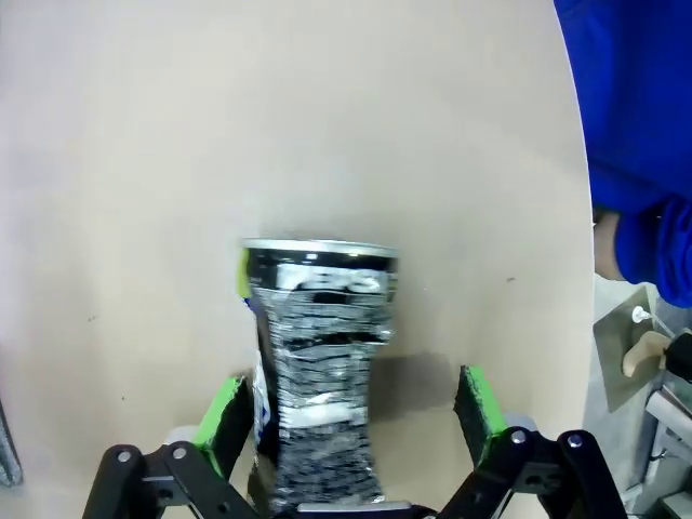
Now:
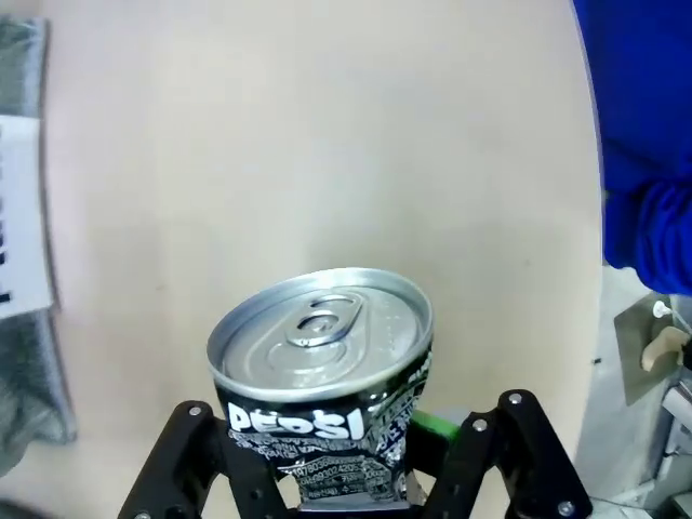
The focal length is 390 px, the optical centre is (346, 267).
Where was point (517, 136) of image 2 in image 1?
[500, 131]
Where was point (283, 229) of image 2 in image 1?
[224, 247]
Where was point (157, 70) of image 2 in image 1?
[88, 69]
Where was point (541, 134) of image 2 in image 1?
[527, 128]
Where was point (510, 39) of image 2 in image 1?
[488, 22]
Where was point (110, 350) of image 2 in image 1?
[45, 388]
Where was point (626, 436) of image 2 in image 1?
[611, 442]
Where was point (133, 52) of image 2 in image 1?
[66, 50]
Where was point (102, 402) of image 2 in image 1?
[42, 444]
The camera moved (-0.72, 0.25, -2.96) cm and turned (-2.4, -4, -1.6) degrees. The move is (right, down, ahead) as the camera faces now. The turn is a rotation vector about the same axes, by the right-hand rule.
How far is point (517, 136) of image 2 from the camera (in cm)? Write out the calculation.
Match in image 1: (500, 131)
Lens distortion: too large to triangulate
Depth by eye ≈ 16.8 cm
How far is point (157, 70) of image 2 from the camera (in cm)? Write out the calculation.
Match in image 1: (88, 69)
Lens distortion: too large to triangulate
Depth by eye ≈ 16.5 cm
